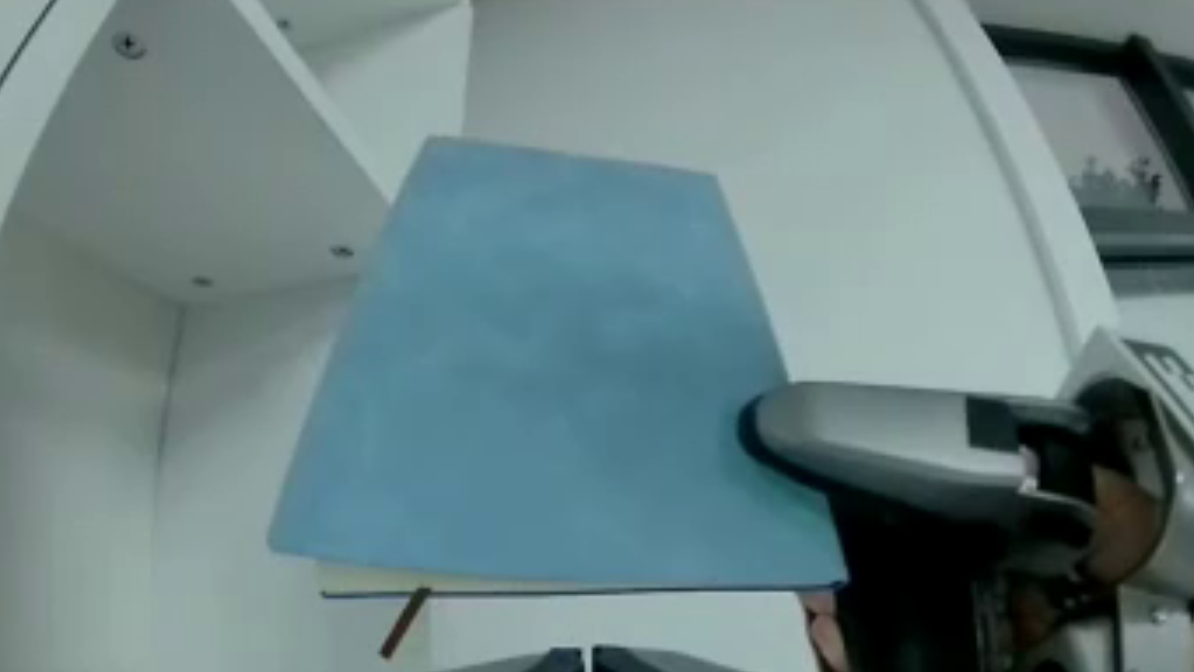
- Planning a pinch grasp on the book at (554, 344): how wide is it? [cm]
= 14.8
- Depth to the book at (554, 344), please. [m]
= 0.167
